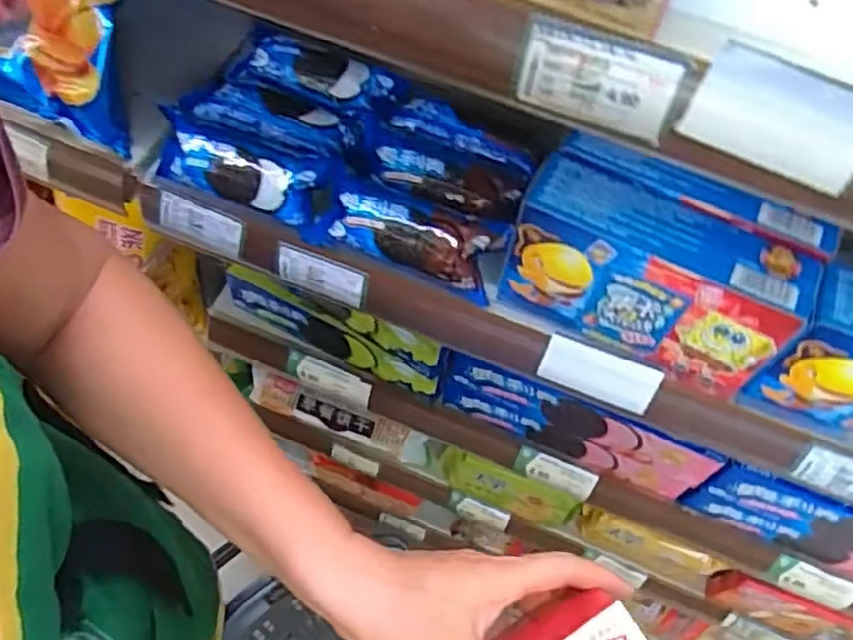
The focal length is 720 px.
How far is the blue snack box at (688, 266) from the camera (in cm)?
41.0
